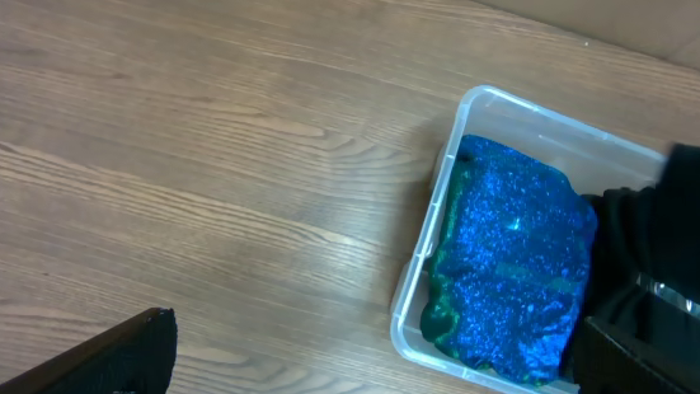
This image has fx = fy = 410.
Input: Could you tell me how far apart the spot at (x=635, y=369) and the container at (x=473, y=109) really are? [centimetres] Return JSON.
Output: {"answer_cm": 38.1}
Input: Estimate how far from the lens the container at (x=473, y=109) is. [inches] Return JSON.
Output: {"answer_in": 16.7}
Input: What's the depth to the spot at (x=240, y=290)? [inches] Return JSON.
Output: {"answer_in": 19.3}
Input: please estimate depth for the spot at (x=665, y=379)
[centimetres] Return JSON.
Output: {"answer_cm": 6.4}
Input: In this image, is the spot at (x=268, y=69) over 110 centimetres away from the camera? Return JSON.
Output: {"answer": false}
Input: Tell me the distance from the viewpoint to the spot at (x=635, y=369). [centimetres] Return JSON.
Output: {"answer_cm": 7.1}
